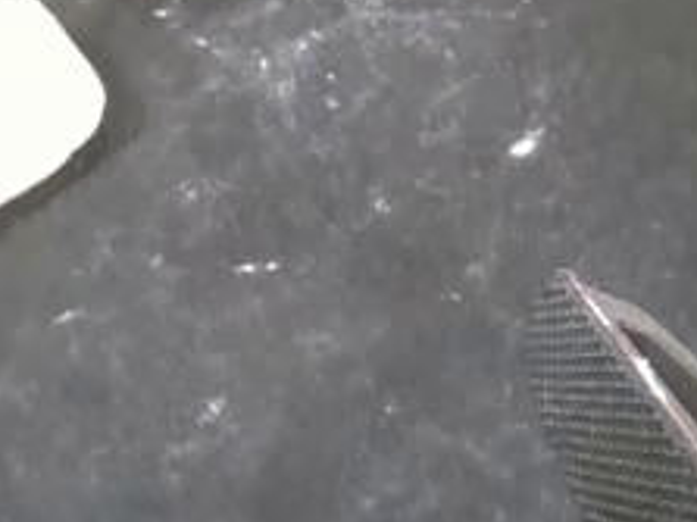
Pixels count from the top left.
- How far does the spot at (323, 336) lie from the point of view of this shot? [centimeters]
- 25.3 centimeters.
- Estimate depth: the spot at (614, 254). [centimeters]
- Roughly 25.9 centimeters.
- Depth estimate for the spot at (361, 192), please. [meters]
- That's 0.275 meters.
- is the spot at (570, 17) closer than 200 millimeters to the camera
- no
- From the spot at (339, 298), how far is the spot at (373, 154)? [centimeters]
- It's about 4.4 centimeters.
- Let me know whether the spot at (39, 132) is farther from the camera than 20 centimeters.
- yes
